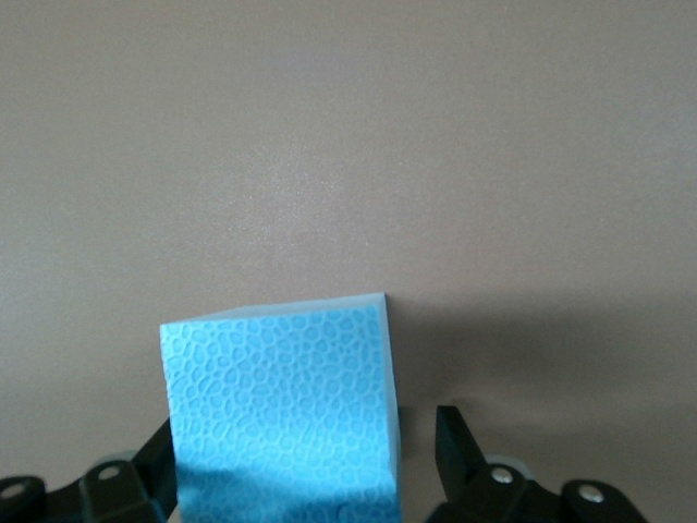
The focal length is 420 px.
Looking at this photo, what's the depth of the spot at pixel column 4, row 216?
18.9cm
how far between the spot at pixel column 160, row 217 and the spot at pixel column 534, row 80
16.2cm
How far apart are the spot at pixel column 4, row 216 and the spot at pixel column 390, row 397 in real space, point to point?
19.1cm
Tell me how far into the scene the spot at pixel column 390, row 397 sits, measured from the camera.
12.1cm
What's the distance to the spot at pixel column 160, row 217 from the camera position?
18.0cm
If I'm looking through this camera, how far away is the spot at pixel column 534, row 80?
16.3cm
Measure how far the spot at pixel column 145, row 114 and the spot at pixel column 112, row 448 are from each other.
14.5cm
